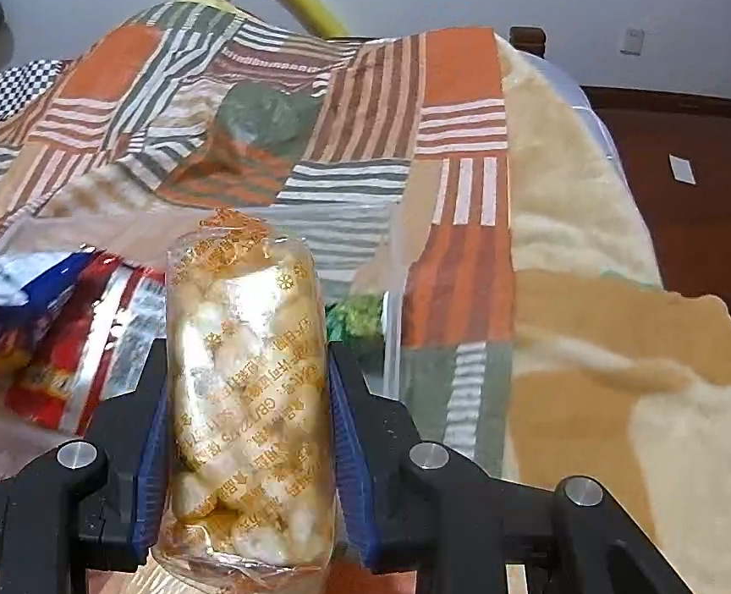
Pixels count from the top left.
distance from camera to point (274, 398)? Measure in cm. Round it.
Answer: 9 cm.
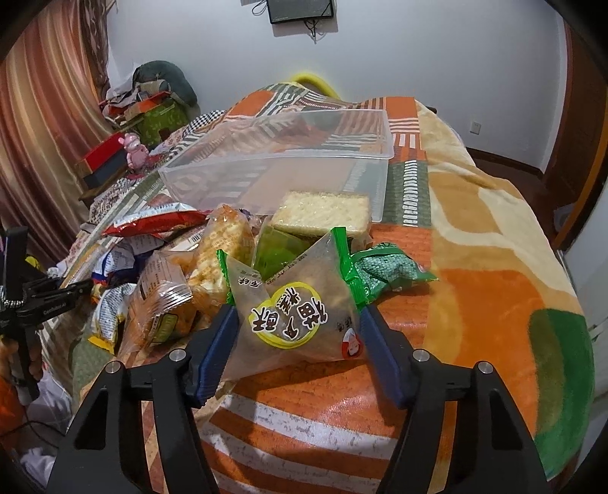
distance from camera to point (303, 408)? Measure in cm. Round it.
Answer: 10 cm.
